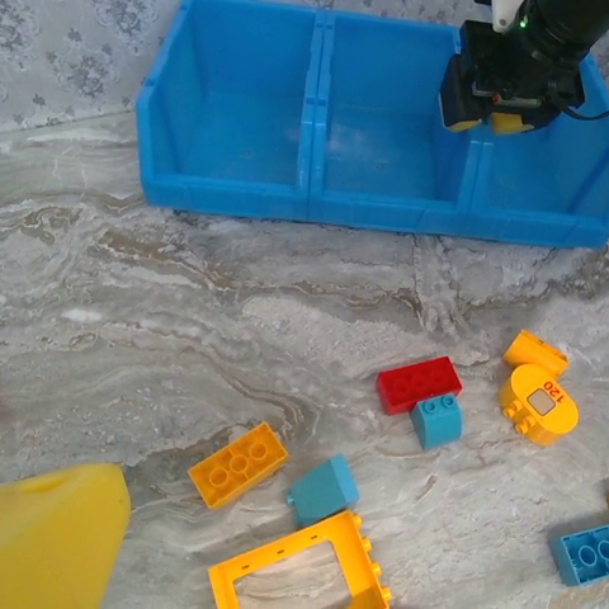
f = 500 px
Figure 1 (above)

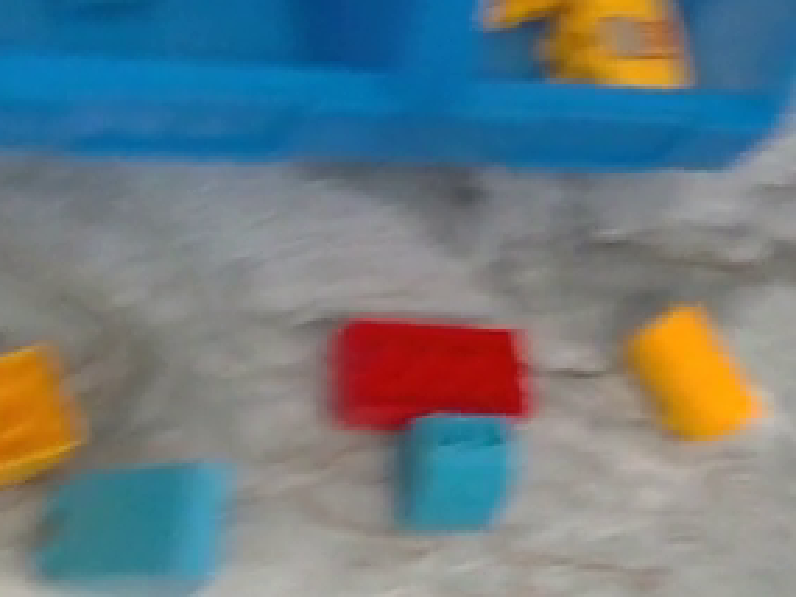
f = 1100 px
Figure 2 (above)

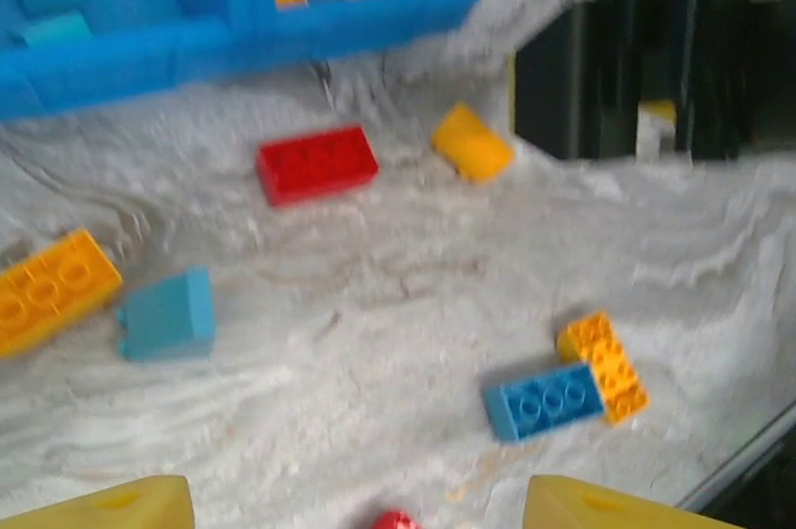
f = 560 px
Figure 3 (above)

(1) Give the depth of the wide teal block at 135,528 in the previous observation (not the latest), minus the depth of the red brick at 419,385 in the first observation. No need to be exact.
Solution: -4 in
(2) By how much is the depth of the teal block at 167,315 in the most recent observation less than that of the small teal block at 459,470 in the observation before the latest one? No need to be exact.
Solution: 4 in
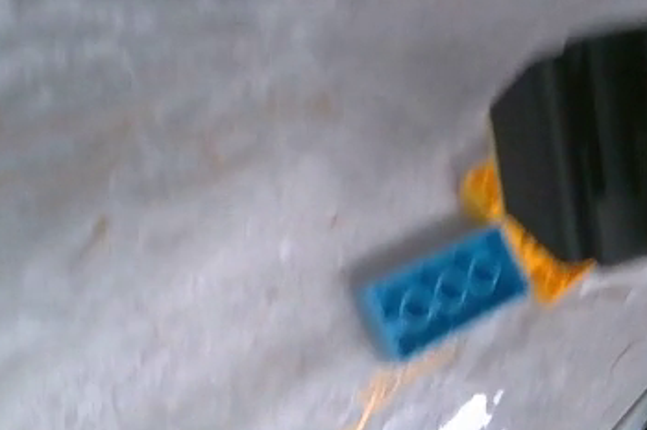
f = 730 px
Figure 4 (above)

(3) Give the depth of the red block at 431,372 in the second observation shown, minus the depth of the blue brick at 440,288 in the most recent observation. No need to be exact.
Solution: 3 in
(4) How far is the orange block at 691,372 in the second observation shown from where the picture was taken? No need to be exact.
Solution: around 15 in
